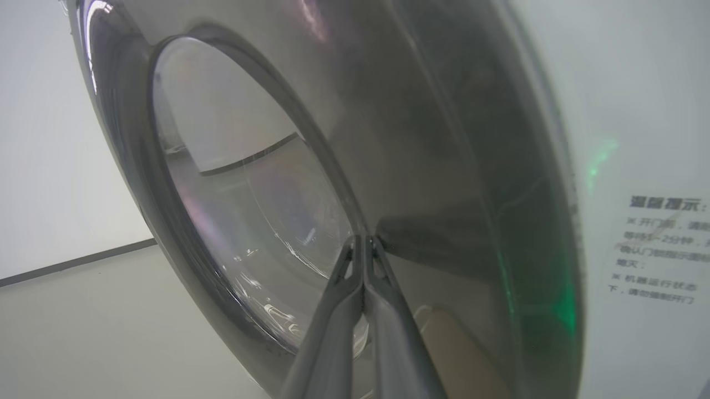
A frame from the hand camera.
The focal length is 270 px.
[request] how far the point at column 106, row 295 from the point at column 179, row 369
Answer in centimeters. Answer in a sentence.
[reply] The Euclidean distance from the point at column 106, row 295 to the point at column 179, row 369 measures 63.9cm.
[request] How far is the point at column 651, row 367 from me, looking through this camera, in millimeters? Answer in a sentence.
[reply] The point at column 651, row 367 lies at roughly 101mm from the camera.
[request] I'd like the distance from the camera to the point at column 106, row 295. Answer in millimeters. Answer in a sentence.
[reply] The z-distance from the camera to the point at column 106, row 295 is 1019mm.
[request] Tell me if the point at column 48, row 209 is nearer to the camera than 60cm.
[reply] no
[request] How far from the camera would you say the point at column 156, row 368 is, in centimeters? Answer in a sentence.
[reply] The distance from the camera to the point at column 156, row 368 is 67.6cm.
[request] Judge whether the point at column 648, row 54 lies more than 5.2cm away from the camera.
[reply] yes
